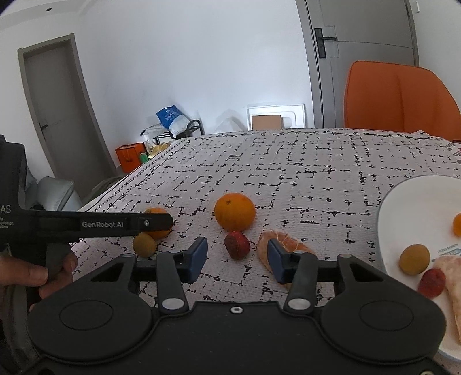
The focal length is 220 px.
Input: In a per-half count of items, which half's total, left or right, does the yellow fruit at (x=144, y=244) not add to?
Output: right
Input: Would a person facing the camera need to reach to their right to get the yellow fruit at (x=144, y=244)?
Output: yes
